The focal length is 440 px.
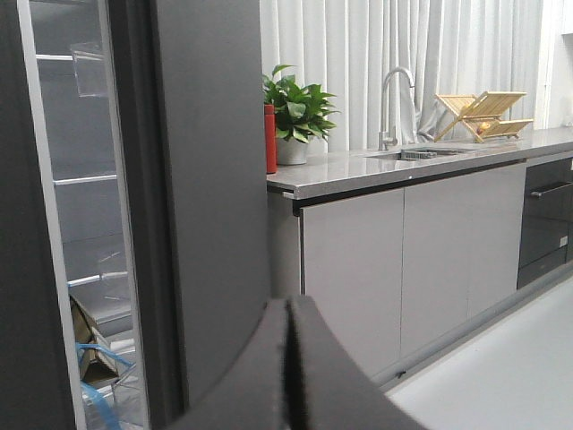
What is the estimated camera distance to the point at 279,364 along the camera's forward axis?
8.1 centimetres

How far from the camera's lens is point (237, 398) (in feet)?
0.229

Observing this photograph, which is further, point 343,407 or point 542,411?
point 542,411

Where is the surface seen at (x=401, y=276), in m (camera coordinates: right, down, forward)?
(0.380, 0.240, 1.496)

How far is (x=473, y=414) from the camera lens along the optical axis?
1.720 meters

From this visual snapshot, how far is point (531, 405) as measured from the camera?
1833mm

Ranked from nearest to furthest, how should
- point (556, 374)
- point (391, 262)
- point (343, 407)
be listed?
point (343, 407) < point (391, 262) < point (556, 374)

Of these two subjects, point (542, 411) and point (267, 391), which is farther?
point (542, 411)

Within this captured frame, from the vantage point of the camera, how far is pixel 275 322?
97 mm

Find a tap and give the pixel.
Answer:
(383, 141)

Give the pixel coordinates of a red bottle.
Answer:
[270, 138]

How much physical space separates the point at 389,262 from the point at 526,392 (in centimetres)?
101.8

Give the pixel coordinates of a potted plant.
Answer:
[300,111]

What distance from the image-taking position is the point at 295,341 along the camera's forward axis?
0.089 metres

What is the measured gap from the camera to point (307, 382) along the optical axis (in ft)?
0.245

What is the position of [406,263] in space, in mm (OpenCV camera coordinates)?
(398, 199, 1505)

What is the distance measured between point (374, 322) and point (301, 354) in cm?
139.3

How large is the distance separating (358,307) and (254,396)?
132.0 centimetres

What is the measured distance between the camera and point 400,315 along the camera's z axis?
4.973 ft

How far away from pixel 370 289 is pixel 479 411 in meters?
0.819
